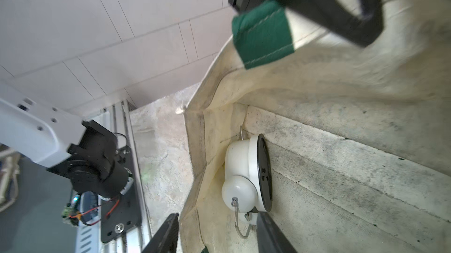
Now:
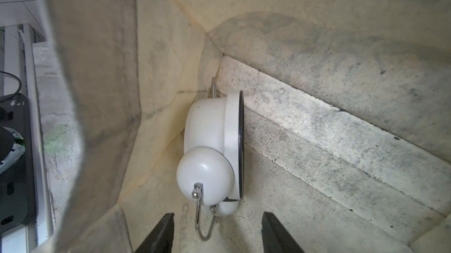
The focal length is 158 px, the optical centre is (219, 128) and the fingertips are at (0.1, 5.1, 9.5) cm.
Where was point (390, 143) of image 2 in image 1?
[396, 163]
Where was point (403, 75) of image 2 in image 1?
[379, 113]
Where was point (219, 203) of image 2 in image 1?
[251, 213]
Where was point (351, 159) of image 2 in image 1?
[362, 178]
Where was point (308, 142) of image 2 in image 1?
[322, 165]
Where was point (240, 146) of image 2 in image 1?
[258, 173]
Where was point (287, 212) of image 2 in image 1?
[312, 226]
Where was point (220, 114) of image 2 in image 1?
[245, 152]
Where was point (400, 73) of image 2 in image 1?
[377, 112]
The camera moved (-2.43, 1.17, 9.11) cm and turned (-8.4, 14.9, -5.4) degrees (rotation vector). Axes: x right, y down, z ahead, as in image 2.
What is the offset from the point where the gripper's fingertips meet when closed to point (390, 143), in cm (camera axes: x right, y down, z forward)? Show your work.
In image 1: (396, 163)
Lens distortion: small
Without the rotation = (396, 163) rotated by (8.4, -14.9, 5.4) degrees = (318, 146)
Parallax in x = 318 - 390 = -72 px
Pixels from centre = 318 - 219 = 99 px
Depth = (focal length * move right - pixels from centre * move ahead) / parallax = (158 * (-2.43) - 99 * 9.11) / (-72) = (-383.94 - 901.89) / (-72) = -1285.83 / (-72) = 17.9 cm
Right of the camera ≈ 19.5 cm
Down from the camera ≈ 1.6 cm
Offset = (right, down, depth) - fingertips = (19.5, 1.6, 17.9) - (0.1, 5.1, 9.5) = (19.4, -3.5, 8.4) cm
Would closing now pinch that exact spot? no
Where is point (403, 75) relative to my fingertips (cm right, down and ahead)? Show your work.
In image 1: (379, 113)
Lens distortion: small
Without the rotation = (379, 113) rotated by (8.4, -14.9, 5.4) degrees = (315, 105)
Parallax in x = 315 - 403 = -88 px
Pixels from centre = 315 - 219 = 96 px
Depth = (focal length * move right - pixels from centre * move ahead) / parallax = (158 * (-2.43) - 96 * 9.11) / (-88) = (-383.94 - 874.56) / (-88) = -1258.5 / (-88) = 14.3 cm
Right of the camera ≈ 16.7 cm
Down from the camera ≈ -4.5 cm
Offset = (right, down, depth) - fingertips = (16.7, -4.5, 14.3) - (0.1, 5.1, 9.5) = (16.6, -9.6, 4.8) cm
Would closing now pinch that exact spot? no
